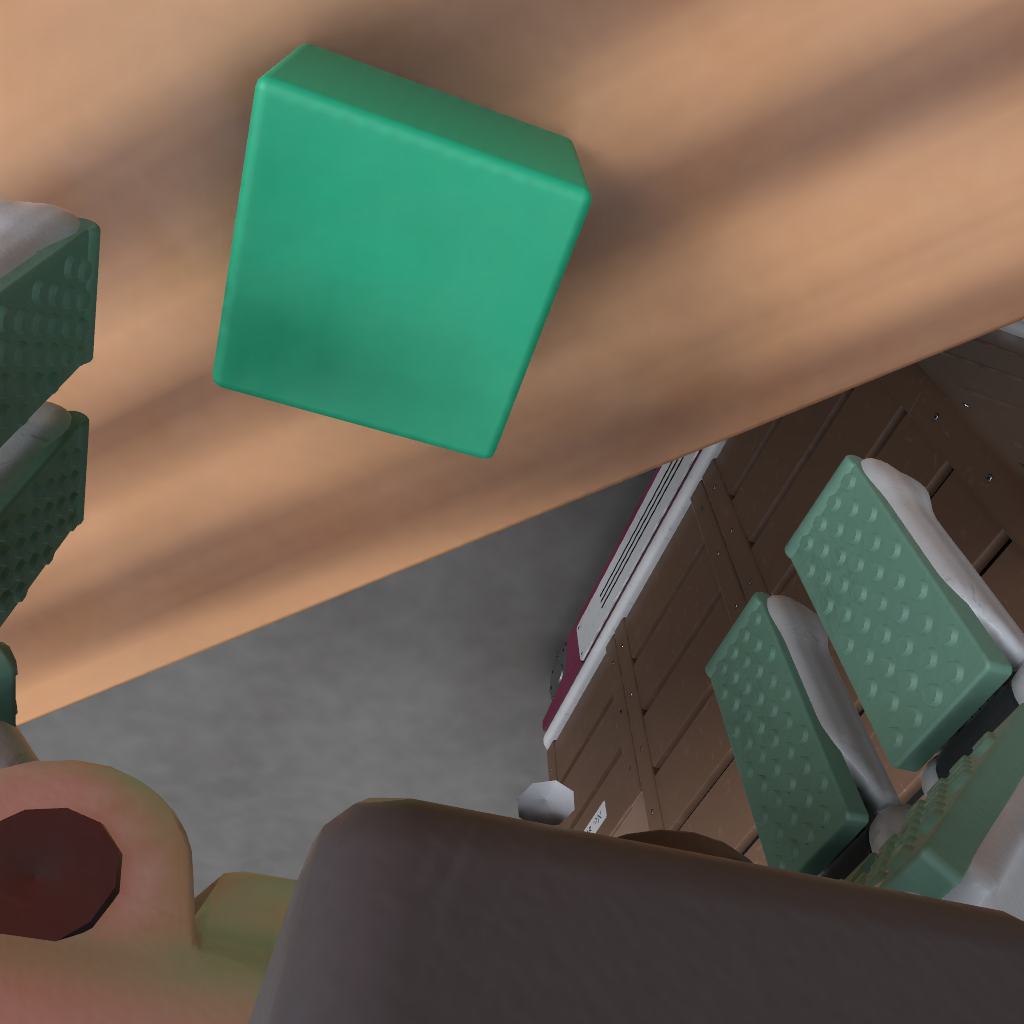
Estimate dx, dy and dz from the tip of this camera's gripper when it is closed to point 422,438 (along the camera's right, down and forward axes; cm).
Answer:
(-0.7, -0.9, 1.3)

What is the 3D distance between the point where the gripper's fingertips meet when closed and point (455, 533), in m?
0.070

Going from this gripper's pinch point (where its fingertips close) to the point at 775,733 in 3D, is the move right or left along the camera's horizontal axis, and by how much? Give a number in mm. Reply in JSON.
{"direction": "right", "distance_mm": 50}

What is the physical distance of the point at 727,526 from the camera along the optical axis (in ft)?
2.810

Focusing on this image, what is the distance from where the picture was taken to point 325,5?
5.50 inches

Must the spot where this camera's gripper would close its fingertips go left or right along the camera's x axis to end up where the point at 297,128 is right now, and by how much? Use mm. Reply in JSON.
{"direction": "left", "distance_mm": 21}

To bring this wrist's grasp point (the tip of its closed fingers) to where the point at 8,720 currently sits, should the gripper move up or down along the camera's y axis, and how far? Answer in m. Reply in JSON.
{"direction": "down", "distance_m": 0.019}

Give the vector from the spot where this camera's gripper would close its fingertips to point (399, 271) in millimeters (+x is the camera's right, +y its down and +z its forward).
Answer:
(-9, -33, -5)

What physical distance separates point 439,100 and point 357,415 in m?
0.054

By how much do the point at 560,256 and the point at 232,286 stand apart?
2.01 inches

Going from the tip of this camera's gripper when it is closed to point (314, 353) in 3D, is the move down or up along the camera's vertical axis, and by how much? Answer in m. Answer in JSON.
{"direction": "up", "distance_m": 0.022}

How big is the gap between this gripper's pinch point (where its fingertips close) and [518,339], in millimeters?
26

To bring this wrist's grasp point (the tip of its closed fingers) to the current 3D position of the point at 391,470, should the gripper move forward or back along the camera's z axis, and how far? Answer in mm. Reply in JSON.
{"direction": "forward", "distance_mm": 58}

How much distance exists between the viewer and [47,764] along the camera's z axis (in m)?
0.050

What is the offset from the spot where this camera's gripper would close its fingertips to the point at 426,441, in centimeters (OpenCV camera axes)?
(-0.6, -0.8, 1.3)

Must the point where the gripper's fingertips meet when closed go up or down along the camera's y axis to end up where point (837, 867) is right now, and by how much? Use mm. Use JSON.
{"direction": "down", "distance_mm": 54}

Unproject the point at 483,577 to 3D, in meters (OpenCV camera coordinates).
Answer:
(-0.042, 0.096, 1.235)

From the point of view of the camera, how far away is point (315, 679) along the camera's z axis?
4.436ft

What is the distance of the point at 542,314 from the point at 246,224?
4.7 cm

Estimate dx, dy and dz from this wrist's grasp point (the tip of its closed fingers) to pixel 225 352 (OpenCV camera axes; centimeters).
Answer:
(-3.8, -2.2, 0.2)
